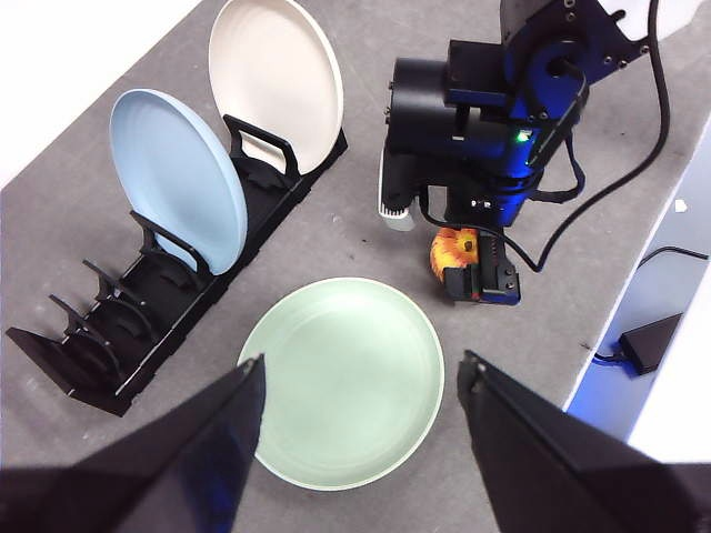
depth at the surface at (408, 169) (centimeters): 37
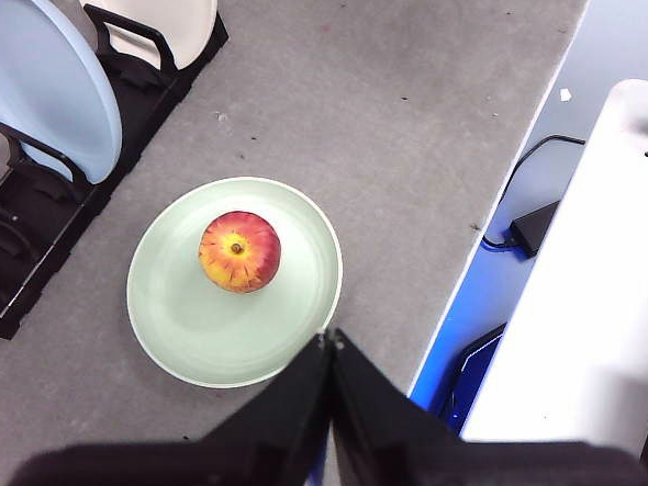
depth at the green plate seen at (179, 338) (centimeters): 46
